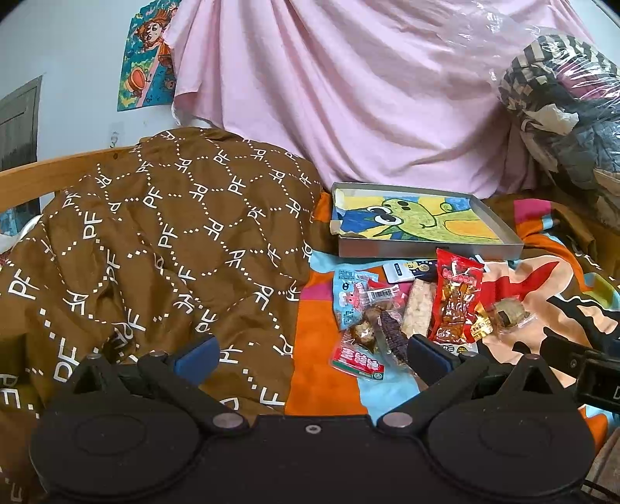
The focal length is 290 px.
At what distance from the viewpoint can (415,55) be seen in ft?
1.787

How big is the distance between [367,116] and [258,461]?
694 millimetres

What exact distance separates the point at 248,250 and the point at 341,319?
149 mm

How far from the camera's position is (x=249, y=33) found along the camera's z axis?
1.658ft

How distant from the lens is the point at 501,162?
0.639 meters

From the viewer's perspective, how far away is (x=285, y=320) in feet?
1.132

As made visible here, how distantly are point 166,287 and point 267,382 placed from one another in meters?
0.143

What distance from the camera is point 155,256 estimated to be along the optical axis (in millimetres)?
293

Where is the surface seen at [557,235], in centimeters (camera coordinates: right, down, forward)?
(51.6, -6.7, 45.1)

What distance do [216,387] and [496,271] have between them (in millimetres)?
452

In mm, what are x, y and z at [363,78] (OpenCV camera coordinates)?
(118, -445, 574)

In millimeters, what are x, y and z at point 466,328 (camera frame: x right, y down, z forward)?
(204, 81, 343)

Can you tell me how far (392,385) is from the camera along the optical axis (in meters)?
0.282

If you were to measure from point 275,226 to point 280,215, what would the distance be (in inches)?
0.88

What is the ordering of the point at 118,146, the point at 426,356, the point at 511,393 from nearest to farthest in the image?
the point at 511,393
the point at 426,356
the point at 118,146

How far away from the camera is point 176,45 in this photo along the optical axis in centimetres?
46.4

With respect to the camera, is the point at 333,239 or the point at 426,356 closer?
the point at 426,356

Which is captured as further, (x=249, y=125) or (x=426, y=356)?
(x=249, y=125)

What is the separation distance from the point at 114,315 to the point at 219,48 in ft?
2.113

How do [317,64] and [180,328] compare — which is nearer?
[180,328]

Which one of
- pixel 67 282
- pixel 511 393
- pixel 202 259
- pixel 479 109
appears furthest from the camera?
pixel 479 109

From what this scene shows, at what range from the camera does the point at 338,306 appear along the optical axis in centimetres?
37.4

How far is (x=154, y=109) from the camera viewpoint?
64.1 cm
